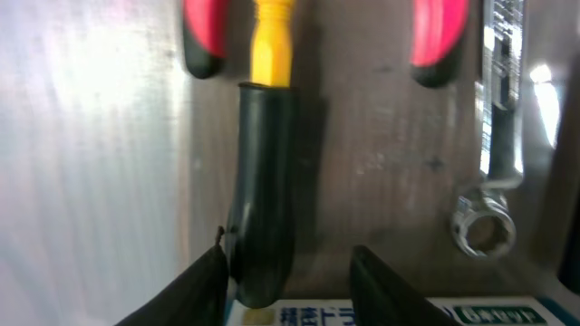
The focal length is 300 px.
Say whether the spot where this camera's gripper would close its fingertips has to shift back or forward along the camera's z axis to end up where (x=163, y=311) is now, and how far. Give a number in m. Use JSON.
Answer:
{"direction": "back", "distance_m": 0.039}

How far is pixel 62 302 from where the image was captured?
13.2cm

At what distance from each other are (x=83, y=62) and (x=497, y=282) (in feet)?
0.59

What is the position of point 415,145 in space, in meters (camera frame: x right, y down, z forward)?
(0.046, -0.006, 0.105)

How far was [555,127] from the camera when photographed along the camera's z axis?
101mm

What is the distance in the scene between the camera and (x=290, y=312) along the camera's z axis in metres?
0.11

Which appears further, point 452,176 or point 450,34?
point 452,176

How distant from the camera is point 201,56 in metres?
0.09

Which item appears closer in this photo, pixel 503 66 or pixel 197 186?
pixel 503 66

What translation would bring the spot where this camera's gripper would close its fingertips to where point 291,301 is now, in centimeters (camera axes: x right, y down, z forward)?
(0.2, 2.0, 2.0)

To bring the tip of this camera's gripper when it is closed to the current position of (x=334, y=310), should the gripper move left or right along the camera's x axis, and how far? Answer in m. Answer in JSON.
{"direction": "right", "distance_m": 0.018}

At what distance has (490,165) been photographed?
0.329ft

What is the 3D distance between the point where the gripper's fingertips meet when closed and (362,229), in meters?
0.04

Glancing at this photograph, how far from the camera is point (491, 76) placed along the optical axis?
0.09 meters

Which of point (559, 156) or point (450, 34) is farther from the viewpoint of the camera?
point (559, 156)

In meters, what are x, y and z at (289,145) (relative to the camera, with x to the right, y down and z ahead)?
(0.001, -0.005, 0.088)

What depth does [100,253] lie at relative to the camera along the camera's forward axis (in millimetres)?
124

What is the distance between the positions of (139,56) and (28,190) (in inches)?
2.87

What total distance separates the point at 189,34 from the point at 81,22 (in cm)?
4.5

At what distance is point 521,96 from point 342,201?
0.07 m

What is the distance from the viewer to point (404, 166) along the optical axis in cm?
10.7

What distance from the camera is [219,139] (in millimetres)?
108

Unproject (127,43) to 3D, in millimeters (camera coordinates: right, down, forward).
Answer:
(-55, -41, 100)

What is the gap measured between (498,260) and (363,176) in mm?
65
